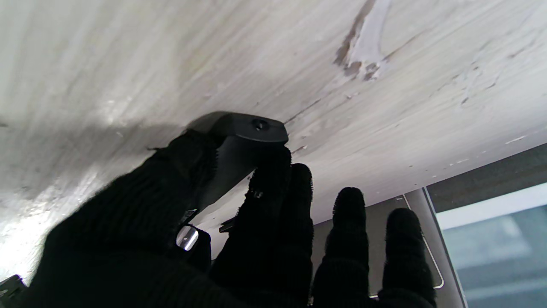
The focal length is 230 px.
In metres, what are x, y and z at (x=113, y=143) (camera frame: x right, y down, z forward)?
(-0.070, -0.006, 0.103)

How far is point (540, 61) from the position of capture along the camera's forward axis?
124 millimetres

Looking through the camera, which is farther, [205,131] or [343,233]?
[343,233]

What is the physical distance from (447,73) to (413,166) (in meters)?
0.162

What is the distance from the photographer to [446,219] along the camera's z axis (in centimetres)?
38.1

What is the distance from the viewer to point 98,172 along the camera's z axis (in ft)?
0.396

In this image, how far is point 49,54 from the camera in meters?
0.063

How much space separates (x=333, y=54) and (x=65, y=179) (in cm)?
14.2

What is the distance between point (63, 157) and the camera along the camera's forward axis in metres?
0.103

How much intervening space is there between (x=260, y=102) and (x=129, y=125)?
5.5 cm

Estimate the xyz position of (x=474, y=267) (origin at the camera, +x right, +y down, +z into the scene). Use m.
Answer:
(0.309, 0.166, 0.350)

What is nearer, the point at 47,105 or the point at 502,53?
the point at 47,105

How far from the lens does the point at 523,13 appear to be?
0.090 meters

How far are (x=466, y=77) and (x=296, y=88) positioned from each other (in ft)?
0.314

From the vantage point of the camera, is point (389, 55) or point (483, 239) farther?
point (483, 239)

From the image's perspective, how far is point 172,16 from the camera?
0.203 feet

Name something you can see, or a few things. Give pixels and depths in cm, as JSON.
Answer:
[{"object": "remote", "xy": [239, 141], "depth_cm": 10.3}]

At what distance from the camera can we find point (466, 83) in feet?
0.416
